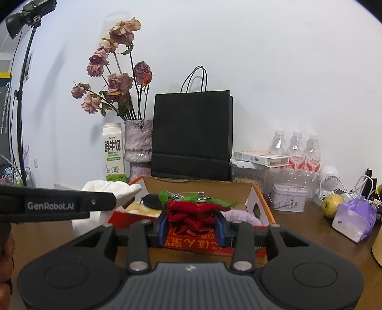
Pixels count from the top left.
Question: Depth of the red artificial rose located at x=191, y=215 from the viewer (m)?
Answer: Roughly 0.122 meters.

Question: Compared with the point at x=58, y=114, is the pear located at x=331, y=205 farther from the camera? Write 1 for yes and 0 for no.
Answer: 0

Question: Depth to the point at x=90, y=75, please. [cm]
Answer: About 50.4 centimeters from the camera.

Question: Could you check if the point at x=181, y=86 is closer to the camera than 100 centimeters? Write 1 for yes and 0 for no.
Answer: 1

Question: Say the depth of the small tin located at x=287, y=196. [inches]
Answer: I'd say 17.3 inches.

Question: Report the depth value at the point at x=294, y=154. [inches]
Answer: 19.6 inches or so.

